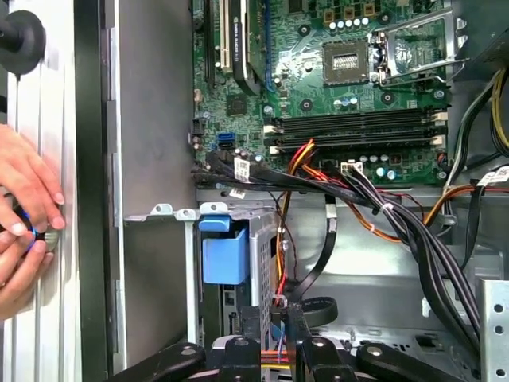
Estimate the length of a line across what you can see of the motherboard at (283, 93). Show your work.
Real span ≈ 24.4 cm
Edges: (194, 93), (448, 93)
Span in pixels = 448 - 194 = 254 px
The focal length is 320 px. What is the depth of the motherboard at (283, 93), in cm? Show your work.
Depth = focal length · real span / span in pixels = 320 · 24.4 / 254 = 30.7 cm
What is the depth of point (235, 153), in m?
0.324
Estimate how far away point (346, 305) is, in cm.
31.7
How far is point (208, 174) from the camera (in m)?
0.286
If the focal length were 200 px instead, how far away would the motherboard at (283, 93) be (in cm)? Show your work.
Depth = focal length · real span / span in pixels = 200 · 24.4 / 254 = 19.2 cm
